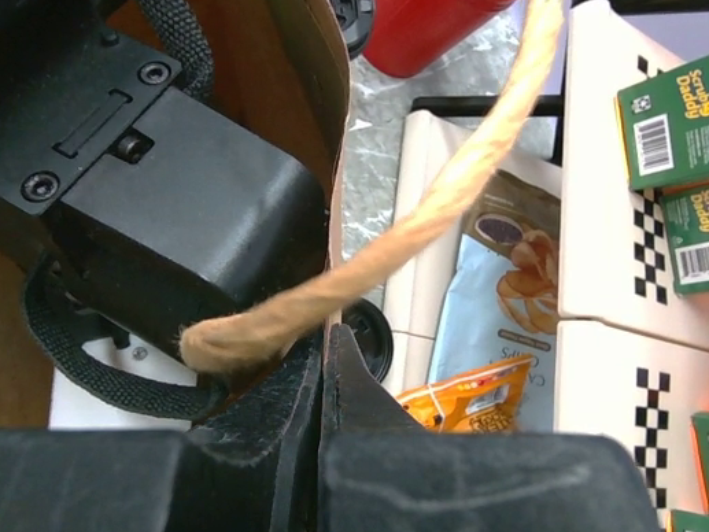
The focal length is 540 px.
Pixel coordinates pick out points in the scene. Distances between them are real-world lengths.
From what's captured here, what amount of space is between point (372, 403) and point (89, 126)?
0.086 metres

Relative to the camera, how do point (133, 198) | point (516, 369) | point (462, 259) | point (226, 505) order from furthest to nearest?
point (462, 259)
point (516, 369)
point (133, 198)
point (226, 505)

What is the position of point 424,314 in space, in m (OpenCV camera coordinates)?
(0.067, 0.046, 0.517)

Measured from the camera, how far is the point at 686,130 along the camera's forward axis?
33.7 cm

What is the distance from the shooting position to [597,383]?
328mm

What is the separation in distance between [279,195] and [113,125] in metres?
0.041

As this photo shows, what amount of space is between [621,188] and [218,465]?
386 millimetres

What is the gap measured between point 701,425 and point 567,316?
129 mm

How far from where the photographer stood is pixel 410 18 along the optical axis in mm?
499

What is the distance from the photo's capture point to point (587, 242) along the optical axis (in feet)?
1.135

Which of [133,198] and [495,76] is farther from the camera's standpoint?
[495,76]

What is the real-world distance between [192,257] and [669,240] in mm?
380

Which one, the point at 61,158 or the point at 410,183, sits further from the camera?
the point at 410,183

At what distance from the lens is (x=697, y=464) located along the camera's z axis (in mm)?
367

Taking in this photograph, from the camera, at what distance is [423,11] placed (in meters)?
0.485

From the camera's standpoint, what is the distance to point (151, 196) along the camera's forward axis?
113 millimetres

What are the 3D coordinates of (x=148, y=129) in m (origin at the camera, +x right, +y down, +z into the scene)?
(-0.046, -0.031, 0.120)

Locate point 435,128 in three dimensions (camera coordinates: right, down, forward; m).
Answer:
(0.083, -0.142, 0.558)

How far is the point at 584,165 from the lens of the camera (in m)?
0.359

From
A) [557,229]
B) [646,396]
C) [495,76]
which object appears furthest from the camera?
[495,76]

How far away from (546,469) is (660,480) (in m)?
0.384

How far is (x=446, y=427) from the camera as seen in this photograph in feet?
1.517

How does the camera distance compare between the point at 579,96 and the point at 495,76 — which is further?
the point at 495,76
